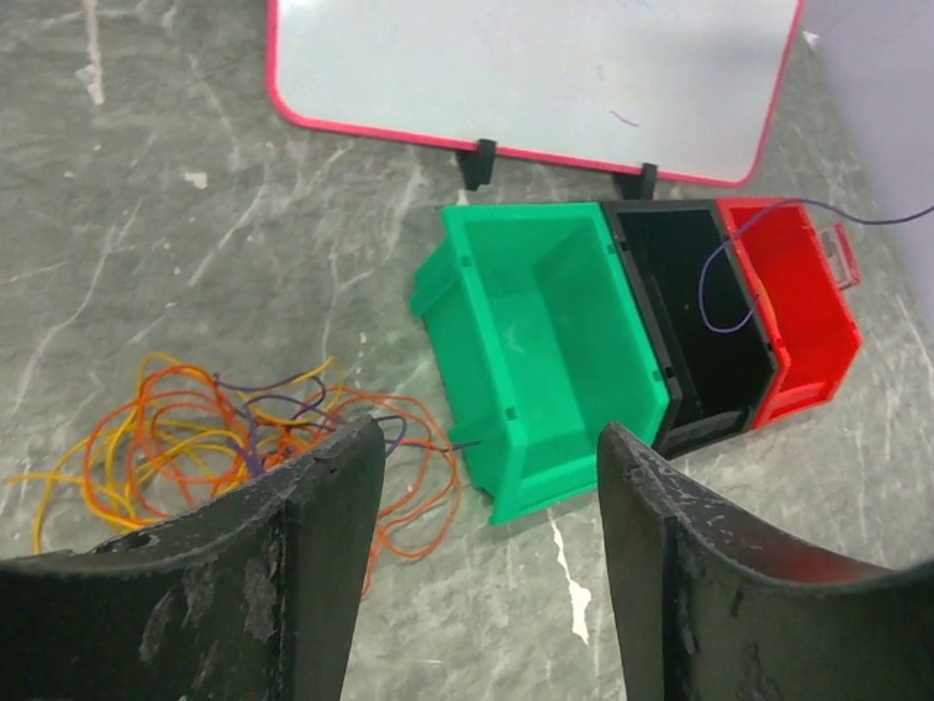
1. Need the left-right offset of the pink-framed whiteboard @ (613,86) wrt the fingertips. [centimeters]
right: 7.8 cm
2. Need the left-right offset of the green bin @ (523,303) wrt the fingertips. [centimeters]
right: 1.0 cm
3. gripper pushed 20 cm where it points... still short of the pink-framed whiteboard?
yep
4. Let me know the depth of the green bin. [centimeters]
46.2 cm
